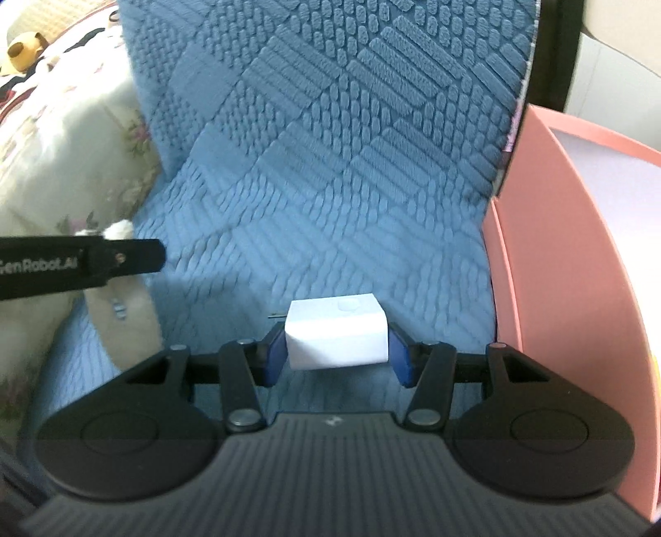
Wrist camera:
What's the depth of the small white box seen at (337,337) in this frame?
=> 4.9 in.
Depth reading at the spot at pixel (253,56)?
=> 8.3 in.
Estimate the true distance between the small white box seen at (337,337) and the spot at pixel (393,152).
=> 7.2 in.
